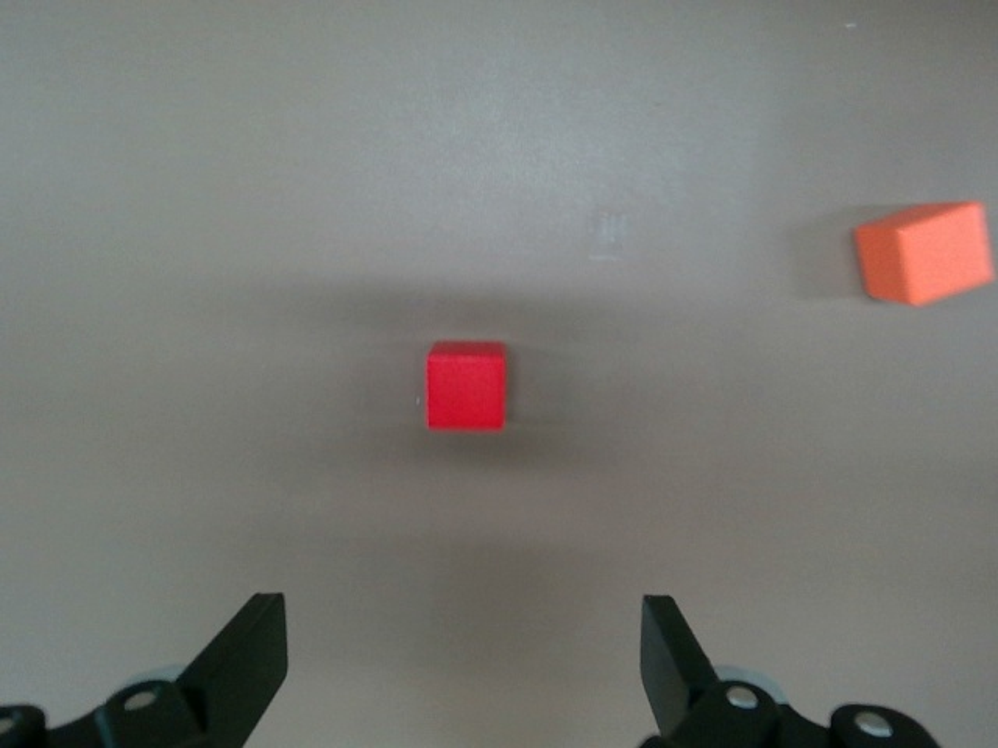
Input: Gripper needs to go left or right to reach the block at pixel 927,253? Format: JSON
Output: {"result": "right"}
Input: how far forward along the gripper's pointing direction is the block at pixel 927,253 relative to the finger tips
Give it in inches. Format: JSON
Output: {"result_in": 8.0}
